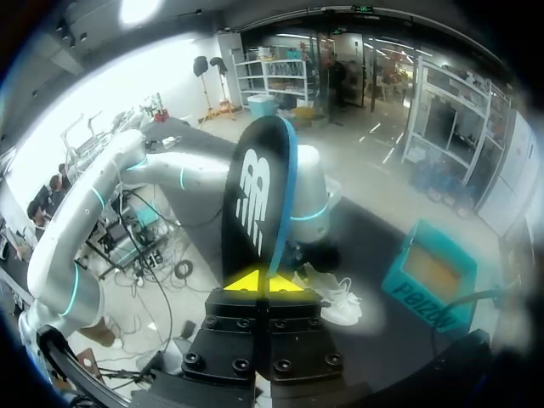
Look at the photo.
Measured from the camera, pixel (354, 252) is 25.3 in away.
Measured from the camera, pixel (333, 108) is 142.5 in away.
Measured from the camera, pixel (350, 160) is 94.9 in away.
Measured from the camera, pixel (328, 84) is 115.4 in away.
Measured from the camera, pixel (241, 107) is 186.8 in away.
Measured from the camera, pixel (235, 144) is 55.6 in away.
